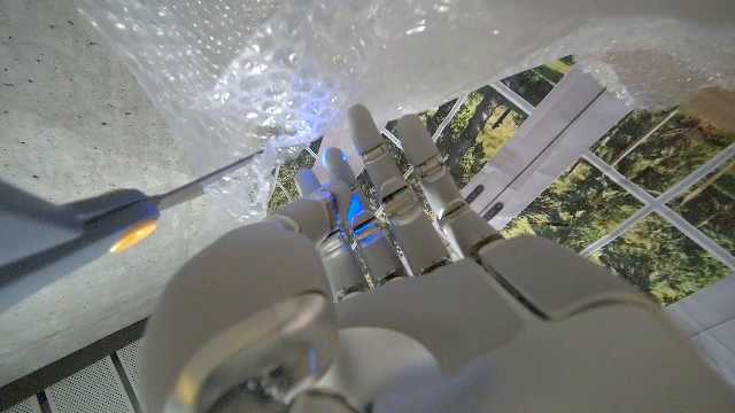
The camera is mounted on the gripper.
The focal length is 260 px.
The range from the camera to point [80, 297] is ninety-four centimetres.
The distance between the lens and point [643, 205] is thirty-nine centimetres.
Measured point to point, point [614, 207] and point [187, 231] are one hundred thirty-five centimetres apart.
A string stretched from point [605, 147] to point [80, 297] would measure one hundred fifty-six centimetres.
Measured from the camera, point [605, 147] is forty centimetres away.
Measured from the camera, point [614, 207] is forty-one centimetres away.
